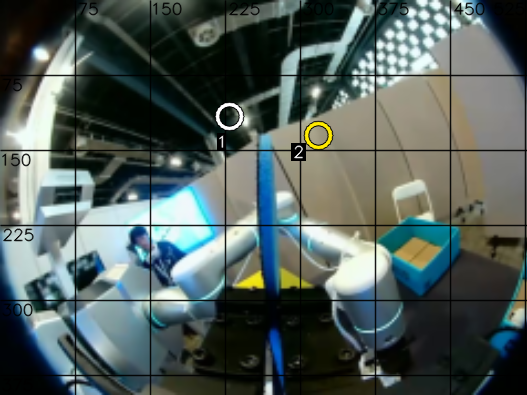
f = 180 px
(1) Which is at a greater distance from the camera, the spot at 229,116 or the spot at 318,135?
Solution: the spot at 229,116
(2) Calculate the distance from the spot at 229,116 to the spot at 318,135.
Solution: 4.76 m
